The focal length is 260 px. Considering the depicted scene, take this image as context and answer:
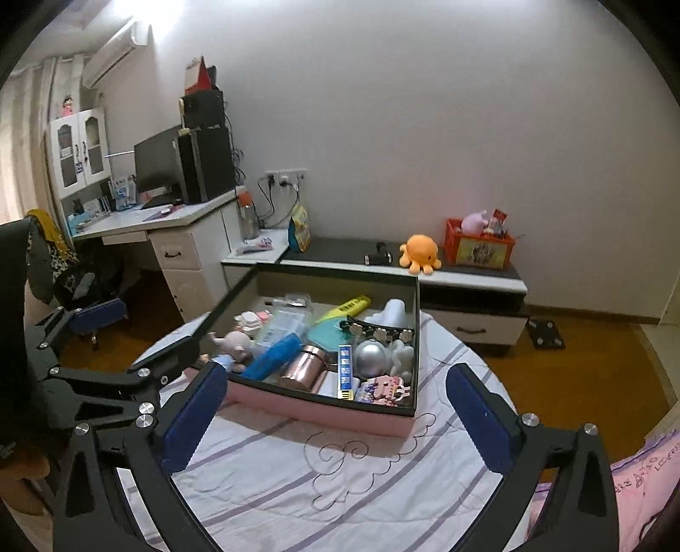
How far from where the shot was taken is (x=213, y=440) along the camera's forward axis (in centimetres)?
23.3

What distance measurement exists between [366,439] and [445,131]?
1282mm

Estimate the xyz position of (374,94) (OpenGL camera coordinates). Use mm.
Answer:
(187, 930, -966)

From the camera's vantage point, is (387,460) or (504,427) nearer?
(504,427)

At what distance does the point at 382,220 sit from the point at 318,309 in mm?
1022

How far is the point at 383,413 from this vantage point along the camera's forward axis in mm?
220

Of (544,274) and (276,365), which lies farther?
(544,274)

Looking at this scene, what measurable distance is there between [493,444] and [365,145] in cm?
130.7

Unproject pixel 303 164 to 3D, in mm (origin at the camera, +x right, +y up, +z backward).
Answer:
(-161, 660, -1237)

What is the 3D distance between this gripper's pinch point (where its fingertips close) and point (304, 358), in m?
0.160

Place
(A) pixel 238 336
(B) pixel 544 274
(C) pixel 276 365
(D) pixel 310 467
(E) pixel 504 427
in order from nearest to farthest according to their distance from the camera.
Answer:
1. (E) pixel 504 427
2. (D) pixel 310 467
3. (C) pixel 276 365
4. (A) pixel 238 336
5. (B) pixel 544 274

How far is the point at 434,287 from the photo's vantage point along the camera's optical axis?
1.060 metres

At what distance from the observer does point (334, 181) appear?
1.260m

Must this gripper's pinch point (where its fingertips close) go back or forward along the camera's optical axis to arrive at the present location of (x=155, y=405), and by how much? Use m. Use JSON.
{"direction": "back", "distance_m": 0.044}

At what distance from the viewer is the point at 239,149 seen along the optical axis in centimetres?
124.4

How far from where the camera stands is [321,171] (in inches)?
48.91

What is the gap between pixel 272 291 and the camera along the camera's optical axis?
454 mm

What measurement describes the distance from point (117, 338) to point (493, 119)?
8.579 feet

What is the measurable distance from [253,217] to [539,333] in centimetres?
181.9

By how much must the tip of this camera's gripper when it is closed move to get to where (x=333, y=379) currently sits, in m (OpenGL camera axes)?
(-0.003, -0.060, -0.147)

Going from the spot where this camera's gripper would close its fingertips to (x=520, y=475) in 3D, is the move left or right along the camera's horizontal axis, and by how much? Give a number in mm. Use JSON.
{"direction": "right", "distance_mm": 50}

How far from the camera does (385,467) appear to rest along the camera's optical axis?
0.209m

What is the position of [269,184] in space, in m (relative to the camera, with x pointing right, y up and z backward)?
(-0.356, 0.589, -1.321)

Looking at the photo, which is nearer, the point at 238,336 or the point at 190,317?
the point at 238,336

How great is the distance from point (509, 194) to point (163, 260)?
178.1cm

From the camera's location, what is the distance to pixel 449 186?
1.142 metres

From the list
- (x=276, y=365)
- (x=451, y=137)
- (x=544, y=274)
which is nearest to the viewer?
(x=276, y=365)
